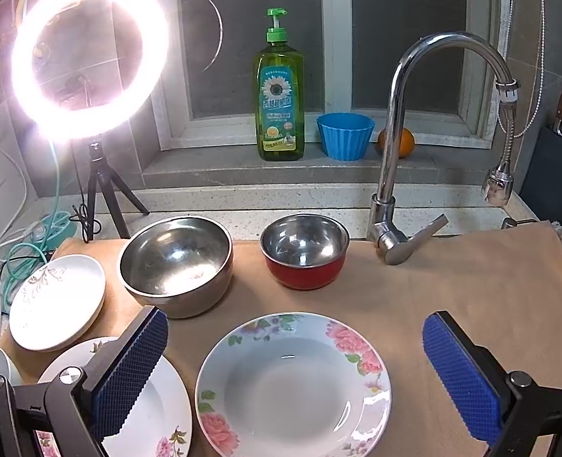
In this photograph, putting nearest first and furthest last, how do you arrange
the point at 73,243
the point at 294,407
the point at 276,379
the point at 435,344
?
the point at 435,344
the point at 294,407
the point at 276,379
the point at 73,243

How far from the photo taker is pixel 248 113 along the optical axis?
0.64 metres

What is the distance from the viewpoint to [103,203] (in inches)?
24.27

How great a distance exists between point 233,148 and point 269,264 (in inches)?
14.09

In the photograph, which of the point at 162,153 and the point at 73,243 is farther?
the point at 162,153

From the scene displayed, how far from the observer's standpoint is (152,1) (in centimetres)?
33.8

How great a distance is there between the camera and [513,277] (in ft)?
1.18

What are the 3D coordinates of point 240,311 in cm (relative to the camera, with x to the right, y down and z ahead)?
(-4.9, 10.0, 36.3)

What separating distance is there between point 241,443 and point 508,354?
30.9 centimetres

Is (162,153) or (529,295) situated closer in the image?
(529,295)

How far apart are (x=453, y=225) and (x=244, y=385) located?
1.537 feet

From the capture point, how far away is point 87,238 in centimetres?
49.0

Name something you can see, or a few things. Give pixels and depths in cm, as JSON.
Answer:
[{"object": "tap", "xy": [396, 155], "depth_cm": 37.5}, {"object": "large steel bowl", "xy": [177, 271], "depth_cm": 38.1}, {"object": "smaller rose-rimmed plate", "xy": [293, 396], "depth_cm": 27.2}, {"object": "red steel-lined bowl", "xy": [304, 256], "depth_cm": 41.4}, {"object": "cloth-covered bench", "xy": [467, 287], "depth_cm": 35.9}]

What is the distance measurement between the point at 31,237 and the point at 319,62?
69.7 cm

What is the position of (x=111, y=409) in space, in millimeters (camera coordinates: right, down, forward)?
(-47, 50, 65)

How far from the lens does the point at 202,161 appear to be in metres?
0.60

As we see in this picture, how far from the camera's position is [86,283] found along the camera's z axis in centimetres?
39.6

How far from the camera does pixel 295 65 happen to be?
1.534 feet
